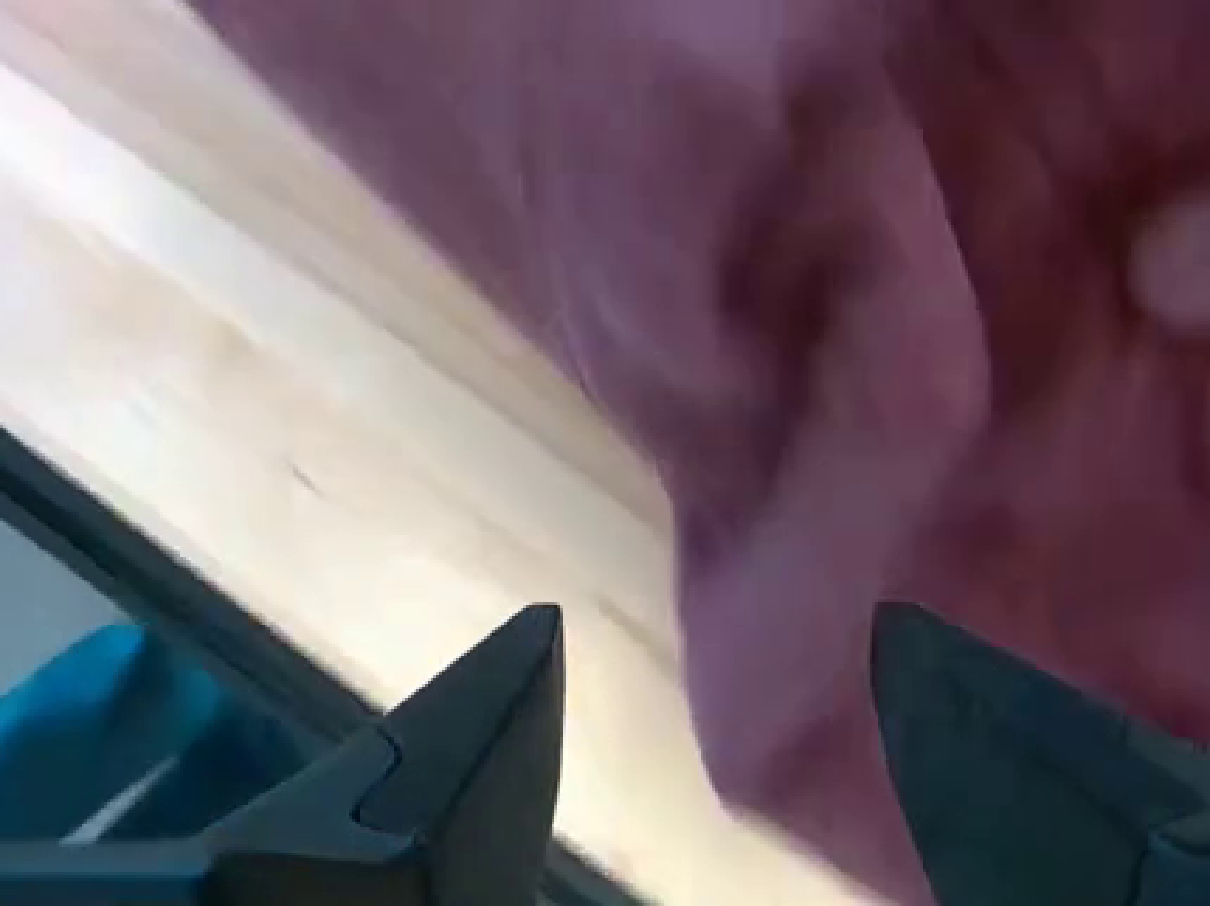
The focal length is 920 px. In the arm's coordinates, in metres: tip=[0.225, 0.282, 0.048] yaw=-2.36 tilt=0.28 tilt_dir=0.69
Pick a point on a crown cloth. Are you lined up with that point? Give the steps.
Crown cloth: at (780, 682)
Going straight down, the gripper lands at: (790, 525)
Offset right in the image ≈ 0.000 m
Offset up in the image ≈ -0.024 m
Image right, in the arm's axes = (cos(yaw), sin(yaw)) = (cos(-2.36), sin(-2.36)) = (-0.710, -0.704)
Image up, in the arm's axes = (-sin(yaw), cos(yaw)) = (0.704, -0.710)
Move = offset right × image right + offset up × image up = 0.000 × (-0.710, -0.704) + (-0.024) × (0.704, -0.710) = (-0.017, 0.017) m
New position = tip + move = (0.225, 0.282) + (-0.017, 0.017) = (0.208, 0.299) m
Distance to move = √((-0.017)² + 0.017²) = 0.024 m
Lined up (within 0.02 m)? 0.024 ≥ 0.02, so no
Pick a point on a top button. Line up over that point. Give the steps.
Top button: at (1194, 254)
Going straight down, the gripper lands at: (790, 525)
Offset right in the image ≈ 0.056 m
Offset up in the image ≈ 0.044 m
Image right, in the arm's axes = (cos(yaw), sin(yaw)) = (cos(-2.36), sin(-2.36)) = (-0.710, -0.704)
Image up, in the arm's axes = (-sin(yaw), cos(yaw)) = (0.704, -0.710)
Move = offset right × image right + offset up × image up = 0.056 × (-0.710, -0.704) + 0.044 × (0.704, -0.710) = (-0.009, -0.071) m
New position = tip + move = (0.225, 0.282) + (-0.009, -0.071) = (0.216, 0.211) m
Distance to move = √((-0.009)² + (-0.071)²) = 0.072 m
Lined up already (within 0.02 m)? 0.072 ≥ 0.02, so no
